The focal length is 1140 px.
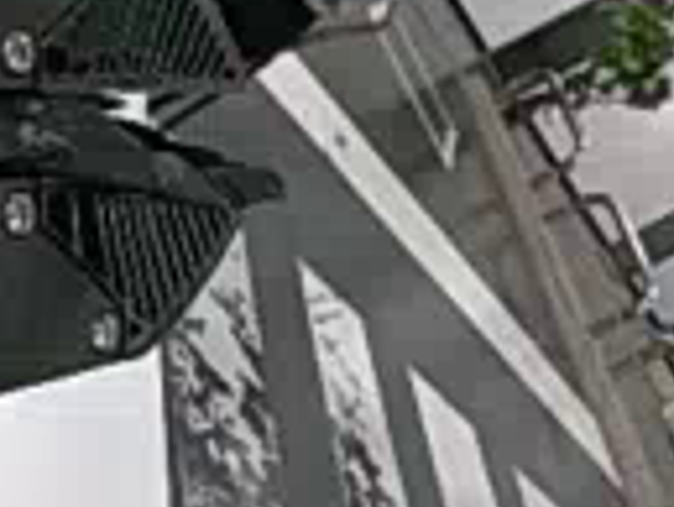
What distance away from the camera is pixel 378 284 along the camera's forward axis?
416.1 cm

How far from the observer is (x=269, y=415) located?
2.834m

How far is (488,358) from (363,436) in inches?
77.91

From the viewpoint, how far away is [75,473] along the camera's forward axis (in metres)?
0.596

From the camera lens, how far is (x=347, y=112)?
5053 mm

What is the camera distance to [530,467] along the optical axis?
489.0cm

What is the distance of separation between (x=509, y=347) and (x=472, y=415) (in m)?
1.307

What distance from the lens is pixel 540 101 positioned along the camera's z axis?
8035 mm

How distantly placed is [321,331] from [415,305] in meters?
1.126

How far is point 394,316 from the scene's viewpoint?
13.594 ft

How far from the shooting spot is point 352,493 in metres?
3.052

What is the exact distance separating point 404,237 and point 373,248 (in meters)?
0.553

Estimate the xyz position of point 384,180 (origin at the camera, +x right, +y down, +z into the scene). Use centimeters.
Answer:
(21.6, -32.3, 504.0)

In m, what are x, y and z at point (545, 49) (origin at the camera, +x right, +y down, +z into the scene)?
(1.499, -1.471, 8.043)

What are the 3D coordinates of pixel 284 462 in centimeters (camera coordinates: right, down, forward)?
(-10.4, 48.0, 280.2)

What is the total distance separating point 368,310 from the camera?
391.3 centimetres
